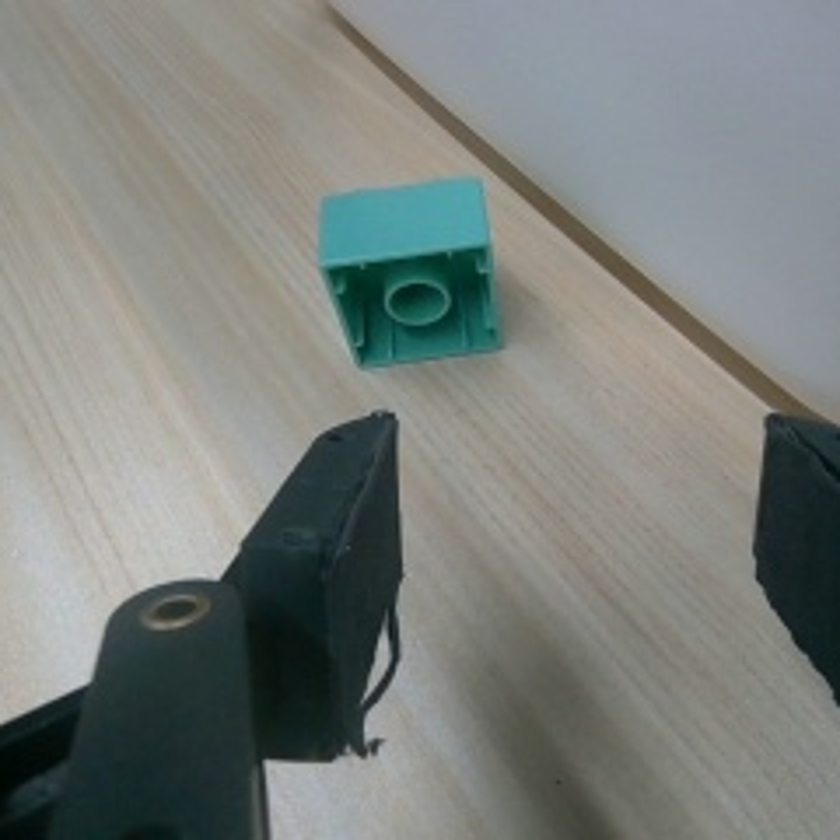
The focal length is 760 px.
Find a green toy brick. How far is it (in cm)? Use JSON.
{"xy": [404, 236], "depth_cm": 14.0}
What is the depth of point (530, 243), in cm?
18.1
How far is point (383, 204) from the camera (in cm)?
14.5
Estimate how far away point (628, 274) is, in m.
0.174
